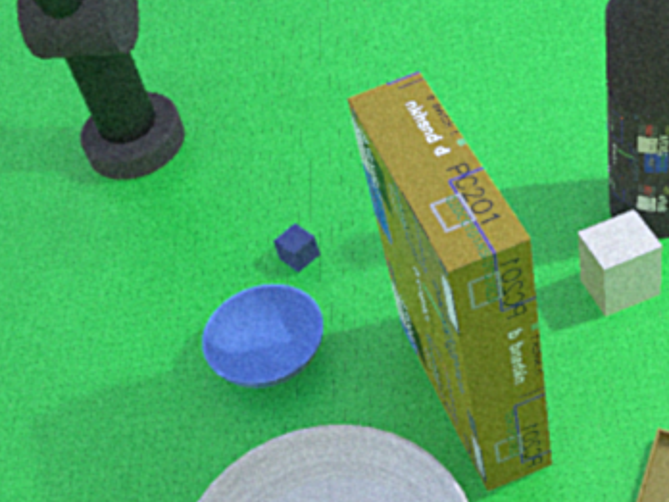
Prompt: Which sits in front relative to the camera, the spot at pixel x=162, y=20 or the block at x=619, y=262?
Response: The block at x=619, y=262.

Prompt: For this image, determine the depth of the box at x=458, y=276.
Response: 0.760 m.

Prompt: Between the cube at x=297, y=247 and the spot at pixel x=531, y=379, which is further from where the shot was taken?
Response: The cube at x=297, y=247.

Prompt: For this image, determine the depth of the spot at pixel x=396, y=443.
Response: 0.958 m.

